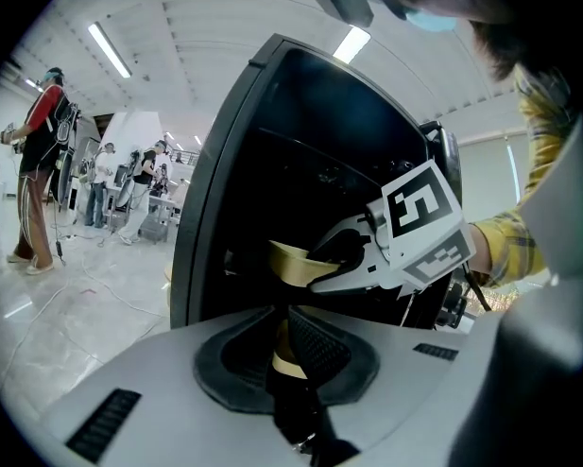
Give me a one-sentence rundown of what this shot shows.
A wrist-style fisheye view shows gripper jaws in front of a dark open-fronted appliance, with a second marker-tagged gripper reaching in near a pale yellow item and several people standing in a bright room behind.
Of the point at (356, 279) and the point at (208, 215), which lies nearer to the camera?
The point at (208, 215)
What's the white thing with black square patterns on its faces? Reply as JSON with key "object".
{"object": "fiducial marker block"}
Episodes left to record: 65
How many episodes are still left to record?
65 episodes
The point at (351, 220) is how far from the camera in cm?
19.9 centimetres
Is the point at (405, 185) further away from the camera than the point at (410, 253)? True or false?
True
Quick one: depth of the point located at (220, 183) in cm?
11.8 centimetres
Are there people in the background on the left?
Yes, several.
